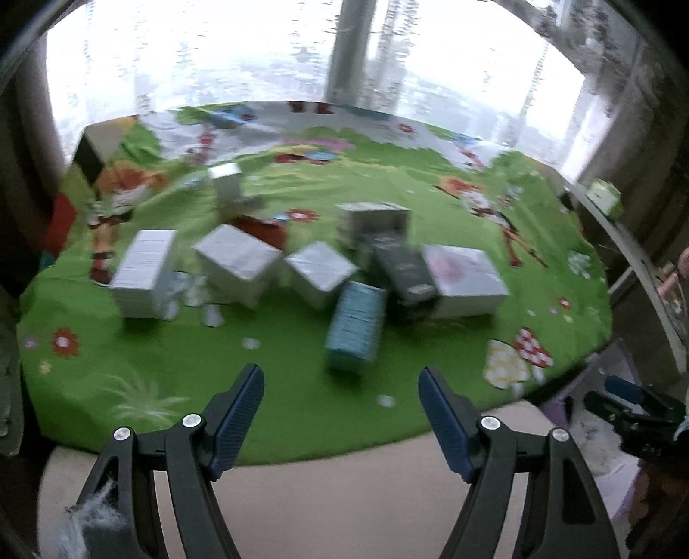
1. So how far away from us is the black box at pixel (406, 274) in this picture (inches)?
Maybe 8.3 inches.
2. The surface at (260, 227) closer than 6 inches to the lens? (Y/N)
N
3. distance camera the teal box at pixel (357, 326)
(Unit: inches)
About 7.4 inches from the camera.
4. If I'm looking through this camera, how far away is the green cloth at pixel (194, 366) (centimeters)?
17.5 centimeters or so.
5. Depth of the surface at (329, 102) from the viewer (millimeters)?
Around 494 millimeters.
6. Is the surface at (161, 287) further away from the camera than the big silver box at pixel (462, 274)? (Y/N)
N
